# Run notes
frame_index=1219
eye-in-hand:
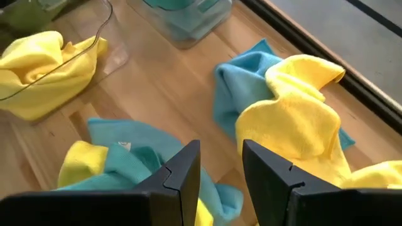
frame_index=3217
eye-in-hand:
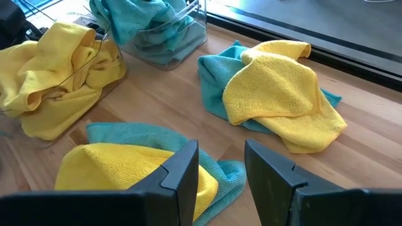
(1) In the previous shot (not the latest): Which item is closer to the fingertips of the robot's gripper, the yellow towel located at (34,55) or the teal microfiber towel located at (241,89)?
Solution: teal microfiber towel
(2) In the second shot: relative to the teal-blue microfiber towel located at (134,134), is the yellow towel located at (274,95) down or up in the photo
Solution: up
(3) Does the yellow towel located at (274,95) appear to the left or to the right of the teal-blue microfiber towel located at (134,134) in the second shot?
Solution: right
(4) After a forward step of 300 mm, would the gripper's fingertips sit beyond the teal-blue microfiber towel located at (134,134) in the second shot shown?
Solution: Yep
